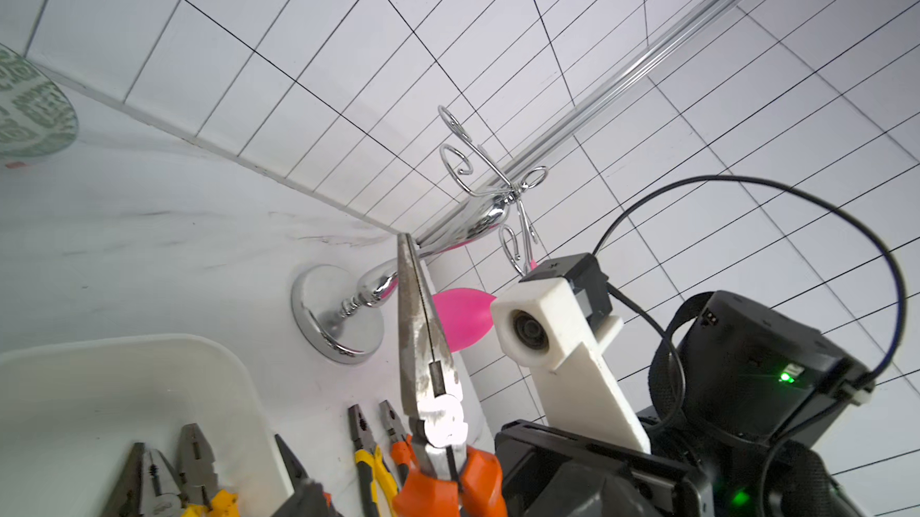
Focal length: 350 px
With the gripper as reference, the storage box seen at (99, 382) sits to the left.
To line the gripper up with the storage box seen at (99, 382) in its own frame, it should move 26.6 centimetres left and 8.4 centimetres down.
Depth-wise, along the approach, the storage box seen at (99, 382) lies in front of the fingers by 14.4 centimetres.
